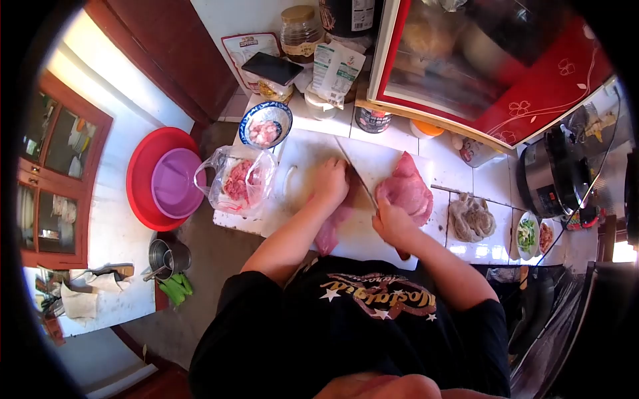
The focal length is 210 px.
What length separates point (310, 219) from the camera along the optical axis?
0.409 m

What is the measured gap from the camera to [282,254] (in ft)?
1.182

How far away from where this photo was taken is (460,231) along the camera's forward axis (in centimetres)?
47.1

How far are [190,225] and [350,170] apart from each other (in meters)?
1.585

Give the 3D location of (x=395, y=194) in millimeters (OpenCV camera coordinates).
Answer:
(154, -13, 466)

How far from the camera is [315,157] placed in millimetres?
512

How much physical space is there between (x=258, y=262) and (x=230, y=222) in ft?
0.761

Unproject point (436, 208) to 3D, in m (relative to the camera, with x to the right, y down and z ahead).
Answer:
(0.294, 0.022, 0.510)

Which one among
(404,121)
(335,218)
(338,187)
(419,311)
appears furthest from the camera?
(404,121)

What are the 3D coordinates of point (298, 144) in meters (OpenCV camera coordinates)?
(-0.083, -0.146, 0.522)

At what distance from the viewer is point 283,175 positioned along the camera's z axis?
509 millimetres

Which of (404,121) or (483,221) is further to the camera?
(404,121)

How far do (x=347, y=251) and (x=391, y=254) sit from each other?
0.340ft

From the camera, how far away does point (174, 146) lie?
1.215 m

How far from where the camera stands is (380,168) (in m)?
0.506

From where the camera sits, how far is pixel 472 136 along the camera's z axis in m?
0.385

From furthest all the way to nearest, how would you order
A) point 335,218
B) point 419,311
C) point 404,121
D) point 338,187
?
point 404,121
point 335,218
point 338,187
point 419,311

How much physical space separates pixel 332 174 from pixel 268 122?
246mm

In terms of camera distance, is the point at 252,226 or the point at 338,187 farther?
the point at 252,226

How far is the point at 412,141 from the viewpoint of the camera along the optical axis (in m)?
0.541

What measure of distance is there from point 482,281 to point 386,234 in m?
0.204

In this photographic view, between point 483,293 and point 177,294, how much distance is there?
1928 mm

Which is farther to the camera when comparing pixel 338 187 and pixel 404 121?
pixel 404 121
